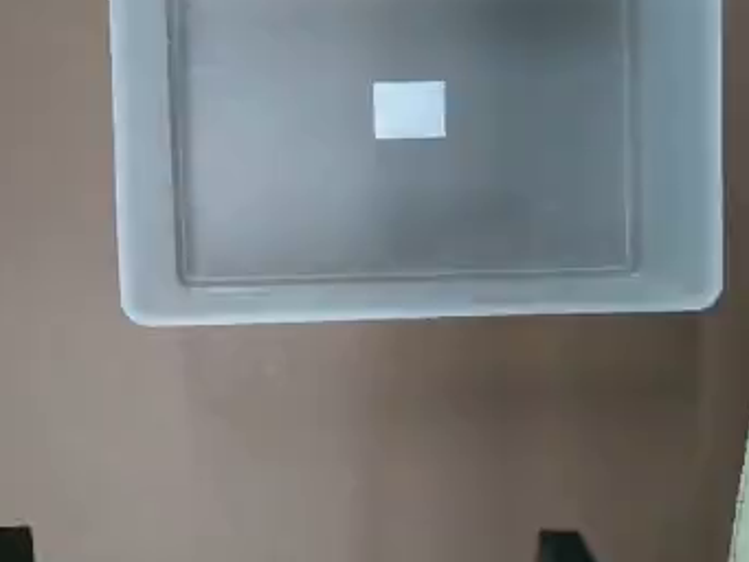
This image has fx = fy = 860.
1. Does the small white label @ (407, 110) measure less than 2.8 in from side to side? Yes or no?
Yes.
